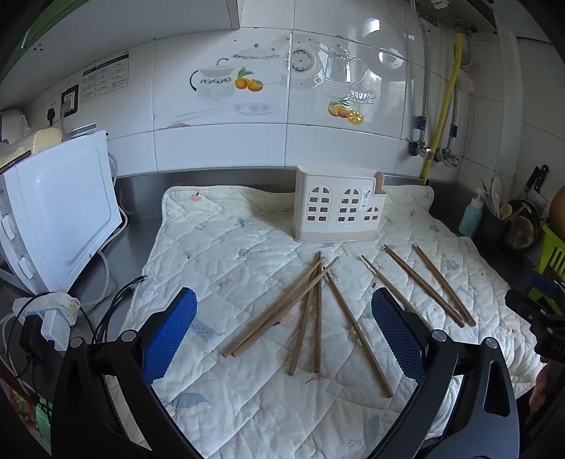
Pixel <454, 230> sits 54 centimeters from the camera.
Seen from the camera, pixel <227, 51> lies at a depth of 36 centimeters.
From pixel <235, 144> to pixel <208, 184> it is 11 centimeters.
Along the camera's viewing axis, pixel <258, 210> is 53 centimeters out.
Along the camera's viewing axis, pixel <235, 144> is 48 centimeters out.
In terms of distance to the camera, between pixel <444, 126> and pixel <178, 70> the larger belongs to pixel <444, 126>.
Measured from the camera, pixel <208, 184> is 49 centimeters away.
